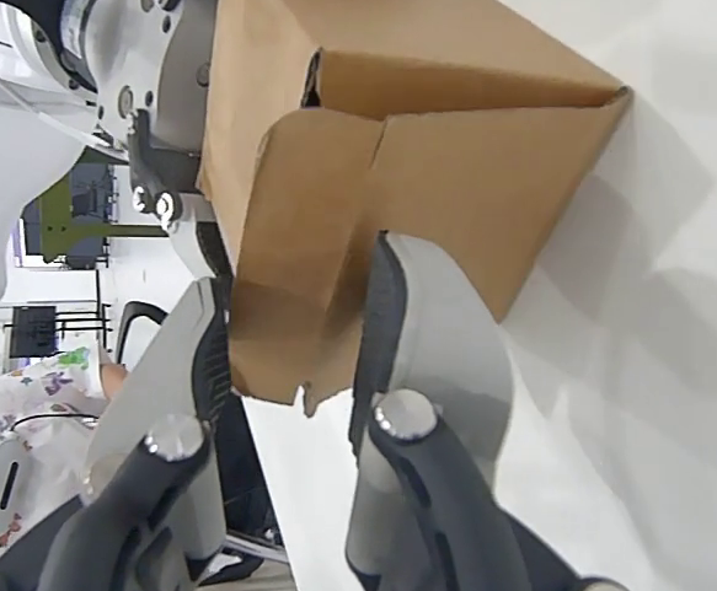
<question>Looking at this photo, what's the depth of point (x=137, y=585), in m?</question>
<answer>0.069m.</answer>
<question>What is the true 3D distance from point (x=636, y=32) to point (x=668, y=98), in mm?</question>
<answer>19mm.</answer>
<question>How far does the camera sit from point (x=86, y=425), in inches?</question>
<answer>40.0in.</answer>
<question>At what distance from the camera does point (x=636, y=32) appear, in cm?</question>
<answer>14.0cm.</answer>
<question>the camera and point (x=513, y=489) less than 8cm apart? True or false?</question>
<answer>False.</answer>
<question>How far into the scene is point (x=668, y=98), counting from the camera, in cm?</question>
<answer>13.4cm.</answer>
